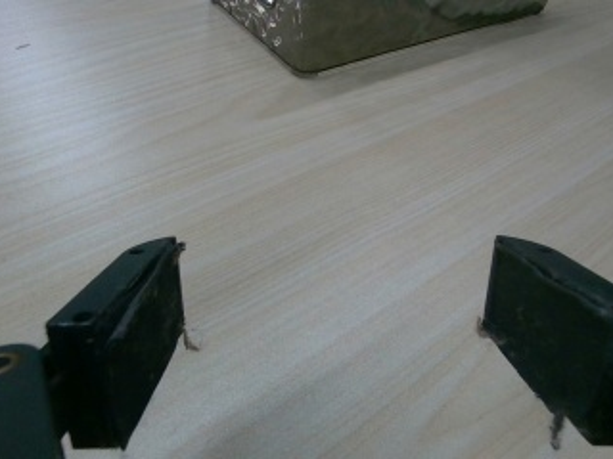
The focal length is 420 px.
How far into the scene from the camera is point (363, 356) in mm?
155

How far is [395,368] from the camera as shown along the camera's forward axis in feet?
0.503

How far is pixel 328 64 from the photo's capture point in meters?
0.281

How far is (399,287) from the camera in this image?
17.6 centimetres

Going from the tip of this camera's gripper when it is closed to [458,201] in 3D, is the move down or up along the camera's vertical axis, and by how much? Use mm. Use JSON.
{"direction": "up", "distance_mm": 22}

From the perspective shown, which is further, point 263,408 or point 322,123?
point 322,123

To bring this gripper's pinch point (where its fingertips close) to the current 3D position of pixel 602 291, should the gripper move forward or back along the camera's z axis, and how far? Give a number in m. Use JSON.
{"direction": "back", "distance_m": 0.044}

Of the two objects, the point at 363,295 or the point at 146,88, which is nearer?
the point at 363,295

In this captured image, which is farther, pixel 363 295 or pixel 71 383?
pixel 363 295

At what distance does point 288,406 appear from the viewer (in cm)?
14.1

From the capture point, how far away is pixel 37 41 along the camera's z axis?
281 millimetres

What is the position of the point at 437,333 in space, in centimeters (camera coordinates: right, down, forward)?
(5.2, 4.1, 16.4)

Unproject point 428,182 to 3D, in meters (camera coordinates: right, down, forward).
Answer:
(0.064, -0.025, 0.221)

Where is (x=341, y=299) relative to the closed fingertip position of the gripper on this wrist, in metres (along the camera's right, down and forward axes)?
(0.006, 0.021, 0.057)

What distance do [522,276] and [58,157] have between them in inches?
8.51

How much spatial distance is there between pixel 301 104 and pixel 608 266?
18.4 cm

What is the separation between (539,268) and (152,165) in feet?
0.607

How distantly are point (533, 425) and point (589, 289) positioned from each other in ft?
0.323

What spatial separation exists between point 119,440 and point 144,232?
12.6cm

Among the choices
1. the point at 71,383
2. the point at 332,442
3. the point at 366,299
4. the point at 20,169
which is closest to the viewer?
the point at 71,383

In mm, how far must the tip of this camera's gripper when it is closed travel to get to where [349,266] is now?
69

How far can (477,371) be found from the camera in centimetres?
15.5

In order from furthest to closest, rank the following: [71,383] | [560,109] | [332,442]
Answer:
[560,109] > [332,442] > [71,383]

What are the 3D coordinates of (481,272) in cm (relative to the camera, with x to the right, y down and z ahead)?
(7.8, 1.9, 18.5)

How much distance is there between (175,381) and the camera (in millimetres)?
143

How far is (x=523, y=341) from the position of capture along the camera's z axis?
0.279 feet

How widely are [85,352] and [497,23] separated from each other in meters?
0.406
